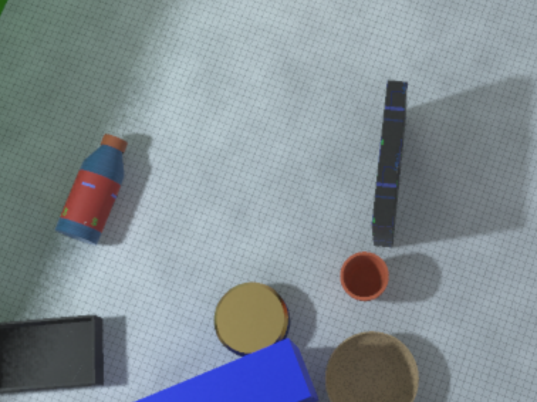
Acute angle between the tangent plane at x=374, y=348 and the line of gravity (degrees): 54
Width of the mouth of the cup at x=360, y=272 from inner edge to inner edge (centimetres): 5
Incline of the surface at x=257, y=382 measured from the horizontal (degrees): 0
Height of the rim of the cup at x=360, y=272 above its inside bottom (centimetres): 5
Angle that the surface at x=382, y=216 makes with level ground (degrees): 0
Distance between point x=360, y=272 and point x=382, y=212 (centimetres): 13
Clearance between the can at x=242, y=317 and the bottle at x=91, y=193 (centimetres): 16
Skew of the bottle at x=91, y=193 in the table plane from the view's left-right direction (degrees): 70
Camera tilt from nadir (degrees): 15
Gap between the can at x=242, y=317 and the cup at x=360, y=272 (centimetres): 7
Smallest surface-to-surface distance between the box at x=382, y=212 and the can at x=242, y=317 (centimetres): 12
